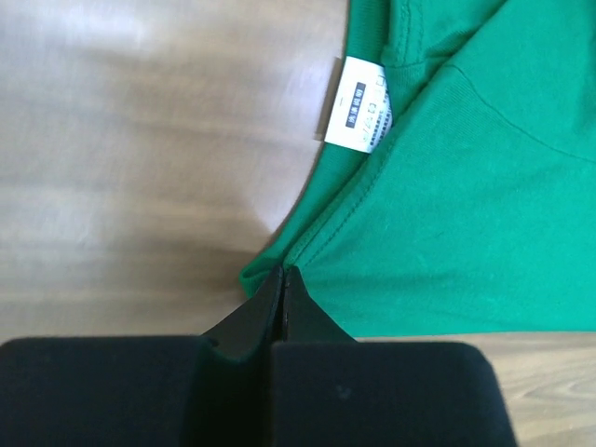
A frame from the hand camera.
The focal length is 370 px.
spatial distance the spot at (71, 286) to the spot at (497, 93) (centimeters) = 19
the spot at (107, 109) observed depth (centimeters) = 12
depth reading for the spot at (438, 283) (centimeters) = 18
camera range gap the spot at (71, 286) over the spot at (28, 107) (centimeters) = 2
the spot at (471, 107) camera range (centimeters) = 15
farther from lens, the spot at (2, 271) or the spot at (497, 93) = spot at (497, 93)
